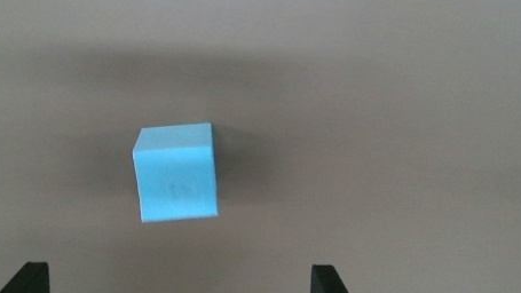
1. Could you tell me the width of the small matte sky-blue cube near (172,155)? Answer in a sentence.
The real-world width of the small matte sky-blue cube near (172,155) is close to 60 millimeters.
